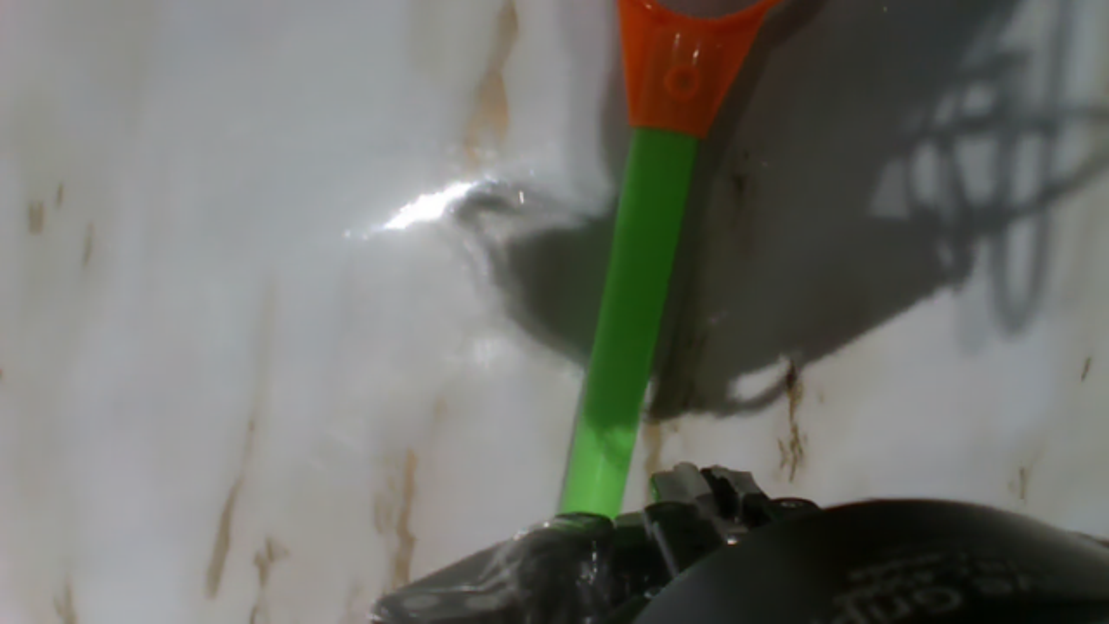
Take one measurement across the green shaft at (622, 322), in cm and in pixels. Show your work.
Real size ≈ 1.8 cm
Opposite edges: (600, 318), (657, 330)
Apparent size = √((657 − 600)² + (330 − 318)²) = 58 px
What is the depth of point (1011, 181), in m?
0.25
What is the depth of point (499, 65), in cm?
23.6
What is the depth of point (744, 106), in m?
0.24
